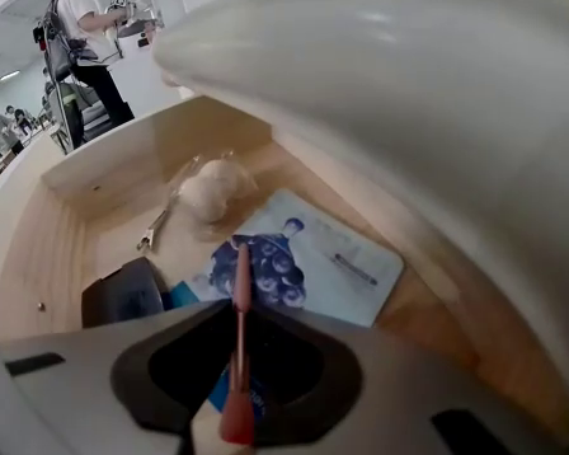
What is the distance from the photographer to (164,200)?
0.168 metres

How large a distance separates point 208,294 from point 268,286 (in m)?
0.042

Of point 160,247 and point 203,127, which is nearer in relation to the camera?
point 160,247

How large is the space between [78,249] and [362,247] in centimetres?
25.9

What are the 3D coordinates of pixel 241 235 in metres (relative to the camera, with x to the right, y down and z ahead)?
(-0.033, 0.007, 0.148)

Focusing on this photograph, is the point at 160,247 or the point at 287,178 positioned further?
the point at 287,178

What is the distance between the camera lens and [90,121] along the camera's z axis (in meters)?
1.085

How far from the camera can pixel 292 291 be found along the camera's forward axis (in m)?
0.127

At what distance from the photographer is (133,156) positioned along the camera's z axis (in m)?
0.140

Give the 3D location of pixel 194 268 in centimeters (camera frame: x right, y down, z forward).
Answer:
(-6.7, 3.2, 13.4)

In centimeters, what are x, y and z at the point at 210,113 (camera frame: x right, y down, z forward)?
(-6.9, -11.2, 15.9)

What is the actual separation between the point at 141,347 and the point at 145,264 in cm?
8.5

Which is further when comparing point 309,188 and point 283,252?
point 309,188

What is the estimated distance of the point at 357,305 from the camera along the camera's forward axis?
4.86 inches

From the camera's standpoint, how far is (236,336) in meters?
0.099

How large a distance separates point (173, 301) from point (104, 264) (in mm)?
84

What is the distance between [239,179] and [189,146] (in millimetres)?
66

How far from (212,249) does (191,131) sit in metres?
0.118

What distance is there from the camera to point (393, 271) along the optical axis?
0.135 meters

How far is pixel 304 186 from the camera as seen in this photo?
179 millimetres

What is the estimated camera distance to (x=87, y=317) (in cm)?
8.7
